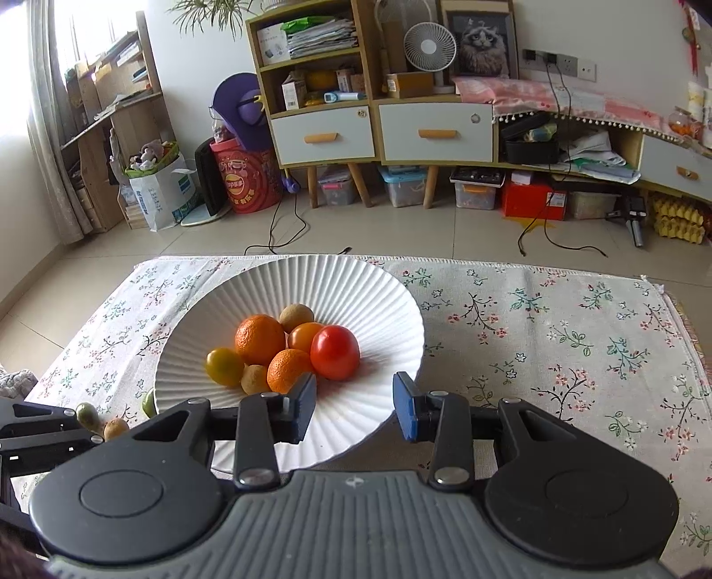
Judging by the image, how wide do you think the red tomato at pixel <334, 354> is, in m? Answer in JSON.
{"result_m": 0.03}
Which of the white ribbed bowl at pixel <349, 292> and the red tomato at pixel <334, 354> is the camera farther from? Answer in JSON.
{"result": "white ribbed bowl"}
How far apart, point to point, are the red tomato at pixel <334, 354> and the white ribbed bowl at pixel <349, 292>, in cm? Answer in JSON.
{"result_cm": 8}
